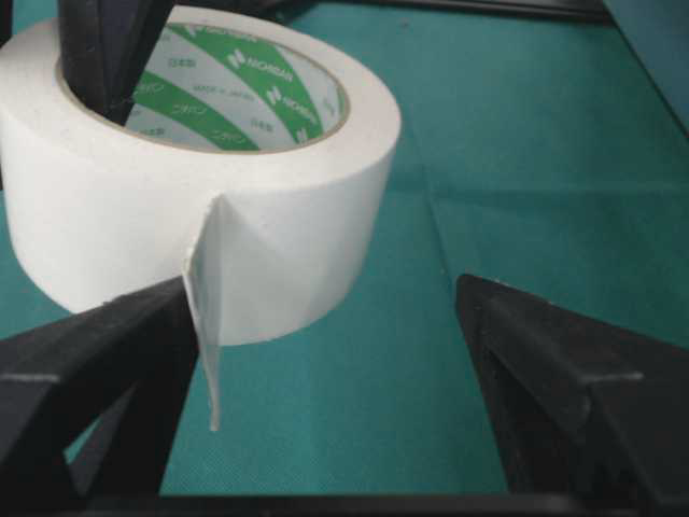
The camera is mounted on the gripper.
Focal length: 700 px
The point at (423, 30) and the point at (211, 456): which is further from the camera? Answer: The point at (423, 30).
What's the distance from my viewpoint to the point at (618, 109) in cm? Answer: 56.3 cm.
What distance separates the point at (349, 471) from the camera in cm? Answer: 31.1 cm.
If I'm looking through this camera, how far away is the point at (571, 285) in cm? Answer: 41.3 cm.
